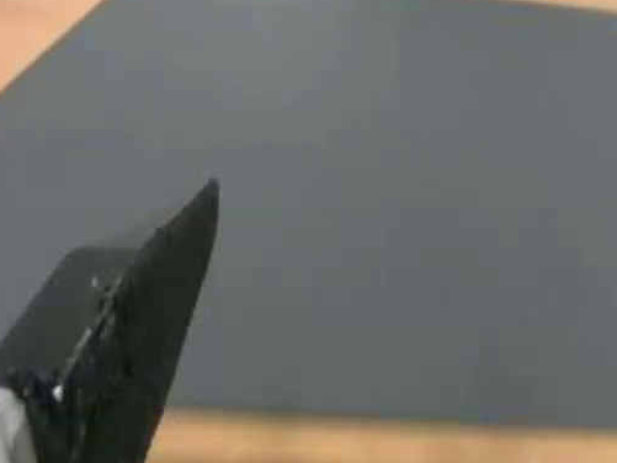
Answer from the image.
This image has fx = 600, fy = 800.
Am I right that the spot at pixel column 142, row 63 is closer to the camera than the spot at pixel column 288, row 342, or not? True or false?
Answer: False
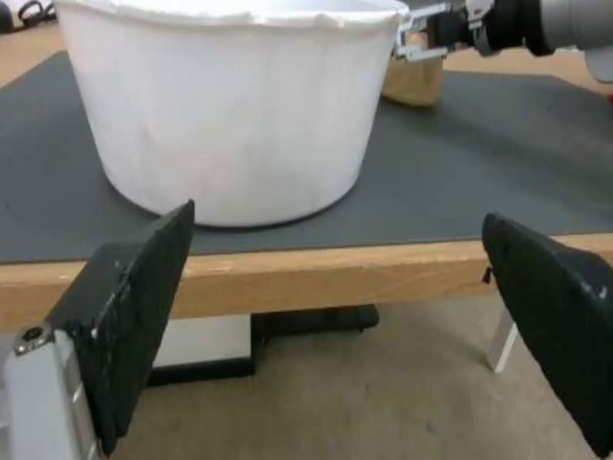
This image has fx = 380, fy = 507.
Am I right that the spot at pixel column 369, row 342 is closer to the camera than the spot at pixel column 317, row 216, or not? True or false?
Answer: False
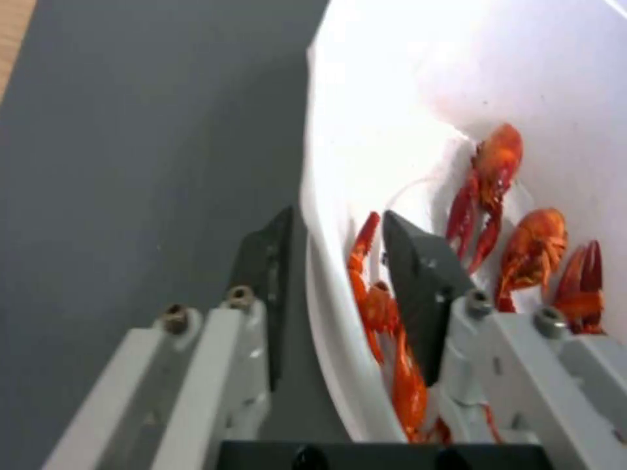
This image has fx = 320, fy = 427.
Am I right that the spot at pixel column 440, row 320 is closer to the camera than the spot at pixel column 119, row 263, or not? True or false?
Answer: True
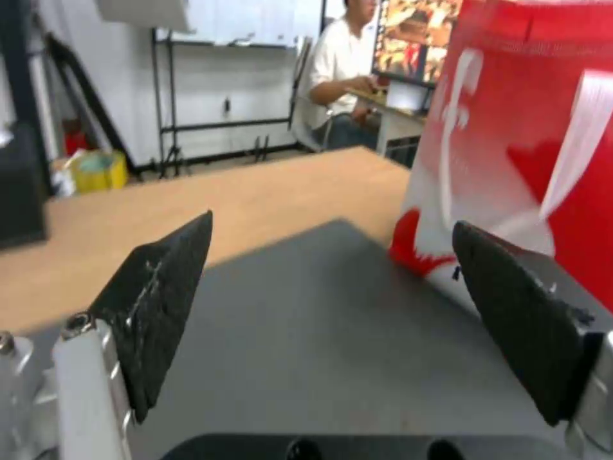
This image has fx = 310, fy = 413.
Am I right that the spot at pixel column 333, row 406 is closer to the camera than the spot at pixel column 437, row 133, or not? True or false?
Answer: True
